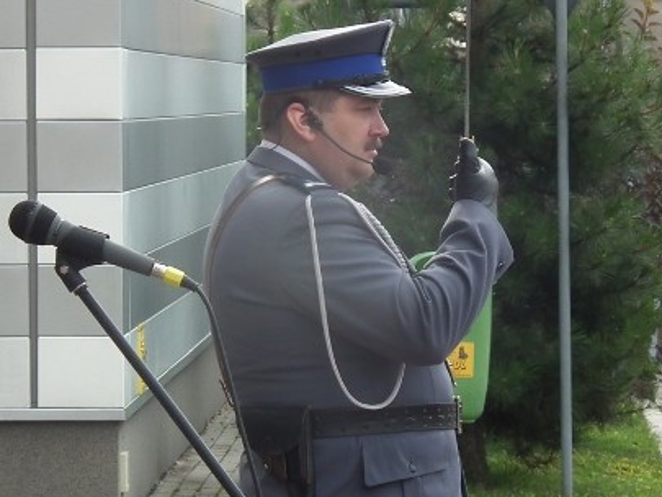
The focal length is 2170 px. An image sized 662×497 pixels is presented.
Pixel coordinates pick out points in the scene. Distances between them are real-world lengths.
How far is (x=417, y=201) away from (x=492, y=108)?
586mm

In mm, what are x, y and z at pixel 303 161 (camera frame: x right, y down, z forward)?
(-57, -179, 4459)

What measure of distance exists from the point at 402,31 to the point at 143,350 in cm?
201

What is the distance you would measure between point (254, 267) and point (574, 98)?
21.9 feet

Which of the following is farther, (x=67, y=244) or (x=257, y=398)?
(x=257, y=398)

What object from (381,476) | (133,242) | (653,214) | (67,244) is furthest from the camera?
(653,214)

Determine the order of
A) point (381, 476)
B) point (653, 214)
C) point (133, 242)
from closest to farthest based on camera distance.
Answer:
point (381, 476), point (133, 242), point (653, 214)

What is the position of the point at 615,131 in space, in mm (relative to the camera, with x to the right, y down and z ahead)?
(1413, -581, 10877)

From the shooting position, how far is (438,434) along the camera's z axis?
4328mm

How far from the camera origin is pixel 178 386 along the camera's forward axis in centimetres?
1208

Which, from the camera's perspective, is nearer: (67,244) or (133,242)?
(67,244)

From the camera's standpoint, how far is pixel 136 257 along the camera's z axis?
11.4 feet

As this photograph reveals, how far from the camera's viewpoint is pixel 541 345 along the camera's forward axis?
10.8 m

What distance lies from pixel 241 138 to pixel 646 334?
456 centimetres

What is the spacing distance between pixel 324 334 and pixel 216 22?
9.44 meters

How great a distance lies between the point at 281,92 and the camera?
450 cm

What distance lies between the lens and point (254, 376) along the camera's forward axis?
4.31 m

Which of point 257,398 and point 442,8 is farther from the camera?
point 442,8

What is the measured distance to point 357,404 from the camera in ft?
13.9

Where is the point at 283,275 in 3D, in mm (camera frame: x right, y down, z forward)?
(-93, 53, 4265)

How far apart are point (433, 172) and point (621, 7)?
4.60 feet

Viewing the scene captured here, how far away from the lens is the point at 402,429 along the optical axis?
4.27 m

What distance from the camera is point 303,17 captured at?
35.0 feet
